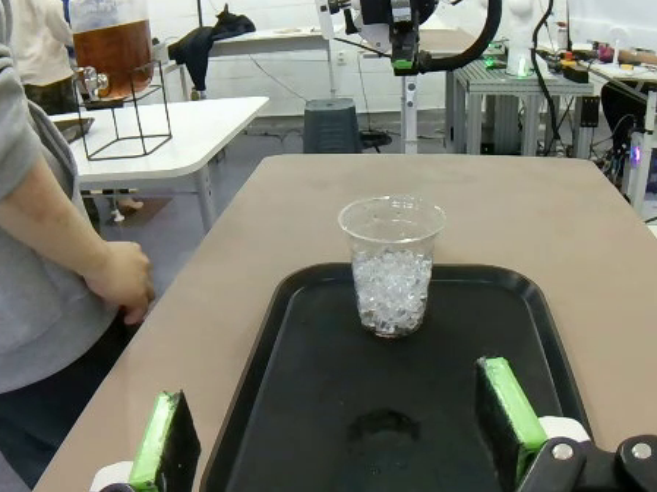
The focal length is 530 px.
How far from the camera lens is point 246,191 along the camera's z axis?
0.799 meters

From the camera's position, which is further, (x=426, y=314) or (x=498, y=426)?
(x=426, y=314)

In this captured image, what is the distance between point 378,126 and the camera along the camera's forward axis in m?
3.862

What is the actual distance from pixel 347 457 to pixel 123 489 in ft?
0.924

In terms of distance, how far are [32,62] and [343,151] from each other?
152.0cm

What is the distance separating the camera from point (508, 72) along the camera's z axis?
2298 millimetres

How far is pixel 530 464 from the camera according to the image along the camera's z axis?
0.097 meters

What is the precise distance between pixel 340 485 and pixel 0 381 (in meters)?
0.404

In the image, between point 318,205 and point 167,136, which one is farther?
point 167,136

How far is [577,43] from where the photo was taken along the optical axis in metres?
2.264

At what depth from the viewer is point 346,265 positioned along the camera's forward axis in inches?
22.40

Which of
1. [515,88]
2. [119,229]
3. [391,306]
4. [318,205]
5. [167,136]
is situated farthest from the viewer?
[119,229]

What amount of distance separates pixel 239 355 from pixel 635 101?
269.8 cm

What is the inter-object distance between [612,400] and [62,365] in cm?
55.4

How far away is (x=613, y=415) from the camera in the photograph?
363 millimetres

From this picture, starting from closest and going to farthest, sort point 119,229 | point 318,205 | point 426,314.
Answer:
point 426,314, point 318,205, point 119,229

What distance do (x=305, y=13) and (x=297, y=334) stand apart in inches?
143.40

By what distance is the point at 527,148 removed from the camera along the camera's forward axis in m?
2.342

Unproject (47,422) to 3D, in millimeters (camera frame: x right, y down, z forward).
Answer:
(-343, 220, 563)

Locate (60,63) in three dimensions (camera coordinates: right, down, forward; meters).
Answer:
(-1.228, -0.827, 2.113)

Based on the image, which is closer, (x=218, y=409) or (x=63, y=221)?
(x=218, y=409)

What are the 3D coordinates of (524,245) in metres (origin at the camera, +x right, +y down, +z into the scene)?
(0.236, 0.000, 0.608)

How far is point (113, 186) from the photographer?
0.922 meters
